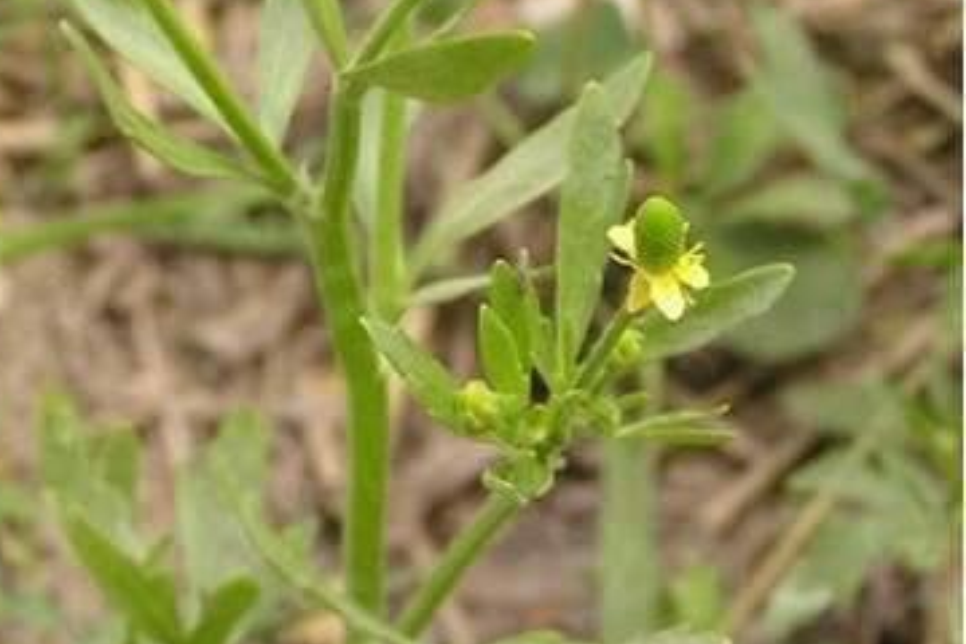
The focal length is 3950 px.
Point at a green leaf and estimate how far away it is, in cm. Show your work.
Pixel: (586, 218)
Edge pixels: (564, 374), (602, 89)
Apparent span = sqrt((602 - 564)^2 + (374 - 89)^2) = 288 px
Actual span: about 2.0 cm
Depth = focal length * actual span / apparent span = 3950 * 2.0 / 288 = 27.4 cm
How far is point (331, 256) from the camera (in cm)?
29.0
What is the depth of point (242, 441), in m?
0.335
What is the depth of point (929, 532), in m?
0.343
